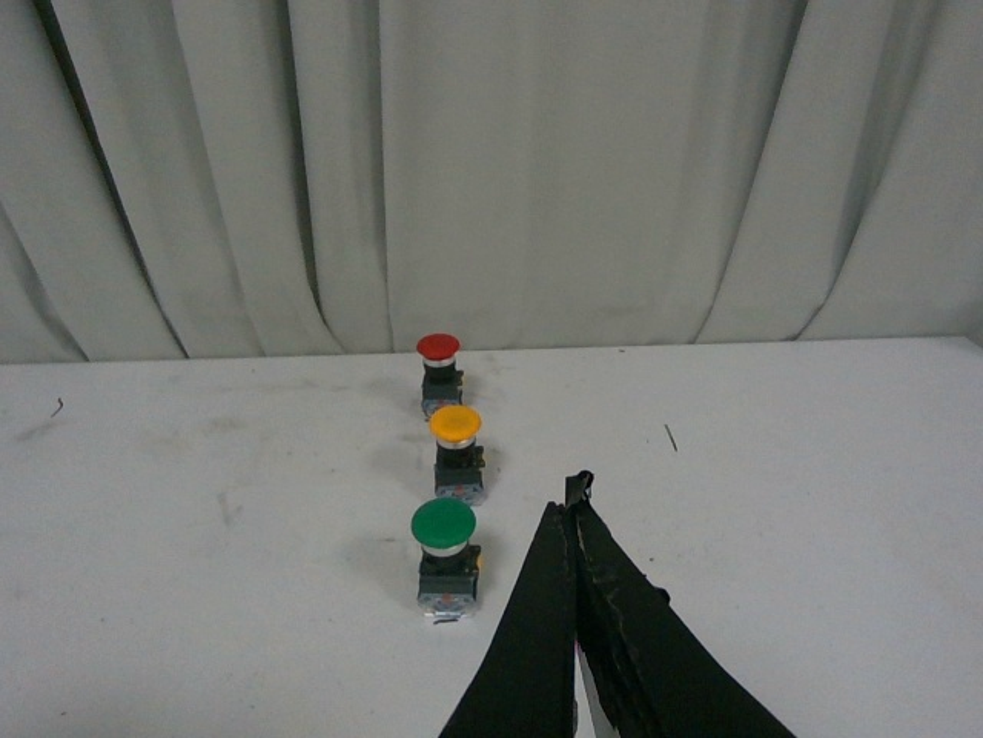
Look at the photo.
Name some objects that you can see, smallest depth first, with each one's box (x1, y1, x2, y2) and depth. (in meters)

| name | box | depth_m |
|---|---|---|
| green push button | [412, 498, 476, 549] | 0.365 |
| yellow push button | [430, 406, 481, 447] | 0.444 |
| red push button | [416, 334, 461, 361] | 0.539 |
| gray curtain | [0, 0, 983, 363] | 0.541 |

